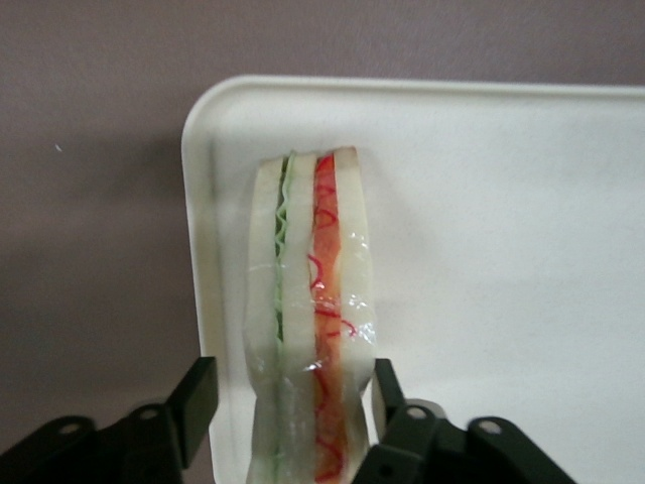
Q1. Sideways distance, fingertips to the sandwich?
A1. right by 6mm

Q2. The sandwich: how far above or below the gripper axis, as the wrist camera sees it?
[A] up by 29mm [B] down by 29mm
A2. A

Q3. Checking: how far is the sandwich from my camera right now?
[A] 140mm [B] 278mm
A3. A

